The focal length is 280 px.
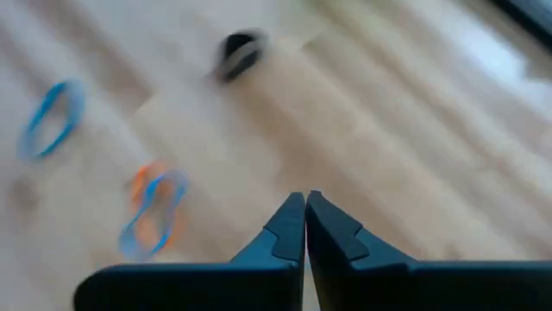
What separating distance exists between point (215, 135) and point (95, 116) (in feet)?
0.385

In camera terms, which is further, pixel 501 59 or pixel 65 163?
pixel 501 59

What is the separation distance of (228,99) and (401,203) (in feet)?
0.625

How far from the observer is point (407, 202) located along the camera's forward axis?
259 millimetres

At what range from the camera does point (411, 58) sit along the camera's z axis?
0.938ft

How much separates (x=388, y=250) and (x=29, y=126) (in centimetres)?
33.4

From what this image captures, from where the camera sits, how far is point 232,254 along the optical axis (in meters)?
0.247

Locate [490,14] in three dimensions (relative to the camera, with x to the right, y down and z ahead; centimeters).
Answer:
(22.4, -15.1, 29.7)

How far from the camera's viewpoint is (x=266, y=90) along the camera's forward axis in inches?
10.86

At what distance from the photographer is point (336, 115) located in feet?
0.895

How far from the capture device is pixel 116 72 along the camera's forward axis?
275 millimetres

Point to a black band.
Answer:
(240, 52)

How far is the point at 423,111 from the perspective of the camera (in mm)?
276

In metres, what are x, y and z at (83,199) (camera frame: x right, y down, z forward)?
(-0.180, 0.041, 0.252)

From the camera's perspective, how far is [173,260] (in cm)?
24.5

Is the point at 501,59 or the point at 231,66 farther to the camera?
the point at 501,59

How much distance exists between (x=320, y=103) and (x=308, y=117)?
1.9 centimetres
